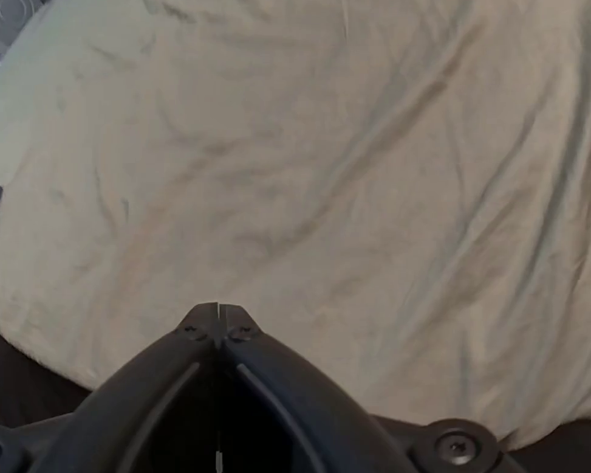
For the spot at [46, 230] and the spot at [492, 309], how much farther from the camera is the first?
[A] 22.0 centimetres [B] 7.1 centimetres [C] 15.1 centimetres [D] 10.3 centimetres
Answer: C
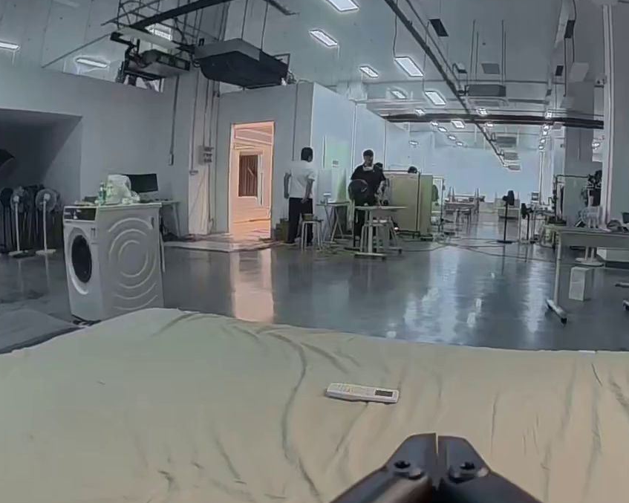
For the spot at [569, 33] and the spot at [264, 277], how much farther from the camera is the first?
[A] 53.6 centimetres [B] 78.8 centimetres
Answer: B
